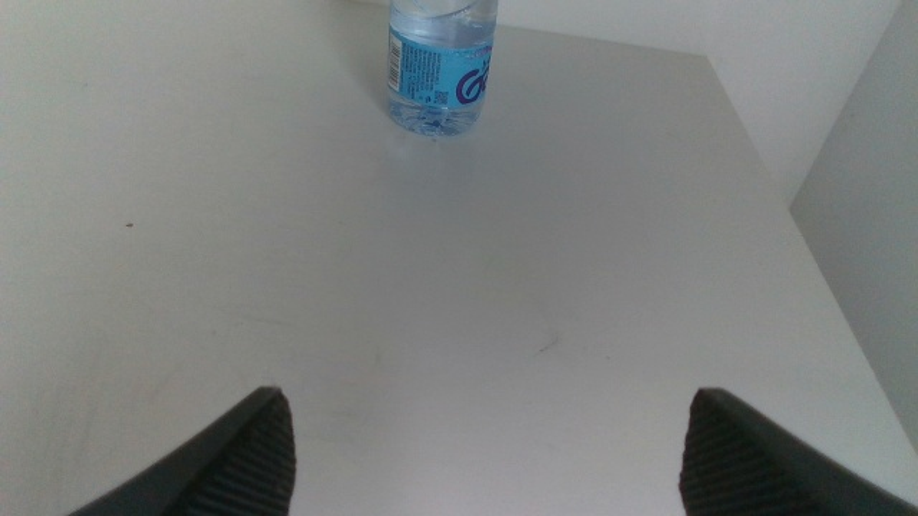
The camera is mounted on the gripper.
range to the bottle from gripper tips - 312 millimeters.
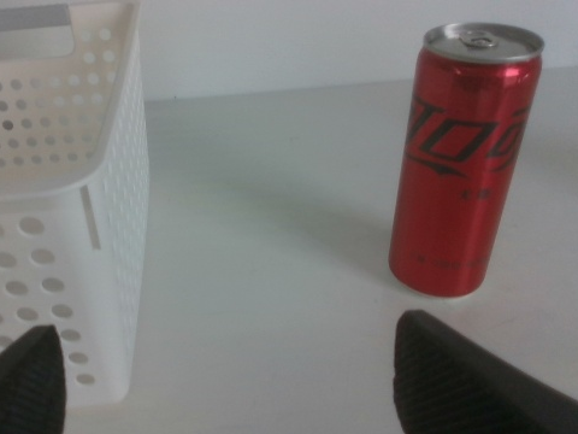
range to the red cola can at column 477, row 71 from gripper tips - 188 millimeters.
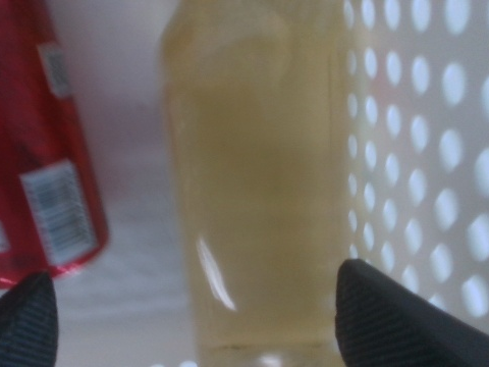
range to the bottle at column 252, row 54 from gripper tips - 123 millimeters.
